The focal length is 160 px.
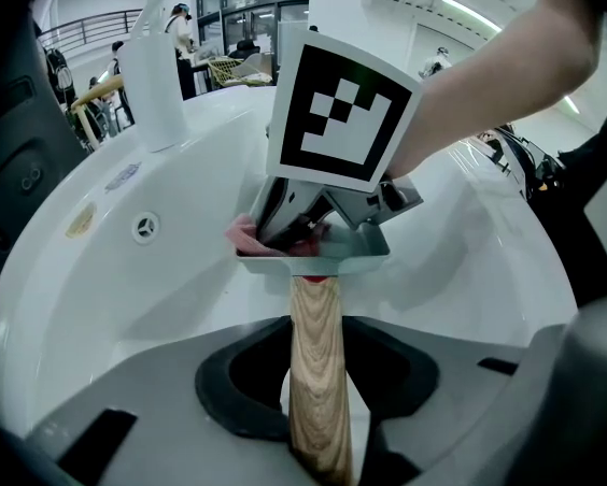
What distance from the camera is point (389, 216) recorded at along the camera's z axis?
0.15 metres

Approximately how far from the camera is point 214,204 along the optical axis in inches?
7.62

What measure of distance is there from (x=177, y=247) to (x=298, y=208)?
13.8cm

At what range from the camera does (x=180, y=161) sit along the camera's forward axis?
13.4 cm

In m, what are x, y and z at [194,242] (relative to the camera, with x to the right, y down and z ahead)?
(-0.127, 0.000, 0.172)

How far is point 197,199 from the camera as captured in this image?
16.7 centimetres

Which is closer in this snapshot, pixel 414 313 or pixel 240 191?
pixel 414 313

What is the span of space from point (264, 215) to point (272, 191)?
0.03 m

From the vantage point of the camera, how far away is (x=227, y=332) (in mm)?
66

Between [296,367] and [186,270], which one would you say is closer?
[296,367]

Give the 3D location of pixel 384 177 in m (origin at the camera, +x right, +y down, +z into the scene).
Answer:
(0.069, -0.056, 0.122)

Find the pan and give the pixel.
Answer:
(350, 253)

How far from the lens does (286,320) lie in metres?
0.09

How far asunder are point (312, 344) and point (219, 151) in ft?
0.75

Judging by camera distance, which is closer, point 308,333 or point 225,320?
point 308,333

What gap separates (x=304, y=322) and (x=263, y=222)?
0.408ft

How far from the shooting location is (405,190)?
142 millimetres

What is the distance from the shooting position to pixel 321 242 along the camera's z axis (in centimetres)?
21.6
